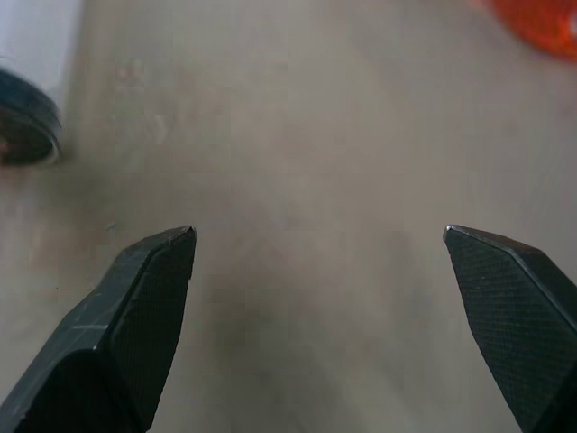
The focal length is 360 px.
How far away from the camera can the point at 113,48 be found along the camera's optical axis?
134mm

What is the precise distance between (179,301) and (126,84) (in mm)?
93

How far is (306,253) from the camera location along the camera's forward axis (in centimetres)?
12.9

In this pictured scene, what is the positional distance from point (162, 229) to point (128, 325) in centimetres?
6.0

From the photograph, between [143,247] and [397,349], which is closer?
[143,247]

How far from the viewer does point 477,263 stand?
86mm

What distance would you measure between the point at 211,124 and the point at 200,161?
0.017 meters

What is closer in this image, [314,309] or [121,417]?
[121,417]

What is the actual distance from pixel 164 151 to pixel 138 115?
0.056 feet

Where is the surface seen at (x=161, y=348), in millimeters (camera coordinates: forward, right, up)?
(72, -26, -27)

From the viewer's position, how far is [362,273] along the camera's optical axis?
0.130 m

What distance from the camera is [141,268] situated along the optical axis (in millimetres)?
69

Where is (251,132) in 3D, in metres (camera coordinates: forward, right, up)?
(0.142, -0.016, 0.034)

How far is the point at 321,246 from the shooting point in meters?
0.132

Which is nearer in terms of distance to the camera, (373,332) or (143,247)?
(143,247)

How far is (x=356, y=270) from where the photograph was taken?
13.1 cm

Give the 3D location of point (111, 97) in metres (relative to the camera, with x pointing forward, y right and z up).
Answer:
(0.129, -0.066, 0.044)

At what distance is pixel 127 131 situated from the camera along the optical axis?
0.418 ft

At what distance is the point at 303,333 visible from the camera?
116 millimetres

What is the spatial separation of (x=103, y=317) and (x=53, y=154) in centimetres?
7.6
